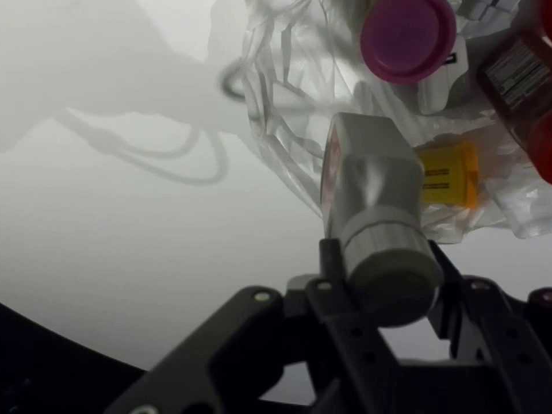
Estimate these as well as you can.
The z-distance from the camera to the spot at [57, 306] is 22.0 inches.
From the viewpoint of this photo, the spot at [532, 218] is 11.0 inches away.
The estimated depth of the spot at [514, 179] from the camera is 10.8 inches.
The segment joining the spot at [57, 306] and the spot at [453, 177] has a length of 20.1 inches.
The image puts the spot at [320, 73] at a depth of 11.4 inches.
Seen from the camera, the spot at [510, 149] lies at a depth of 10.8 inches.
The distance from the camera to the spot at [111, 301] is 21.1 inches.
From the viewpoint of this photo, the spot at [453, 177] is 11.0 inches away.
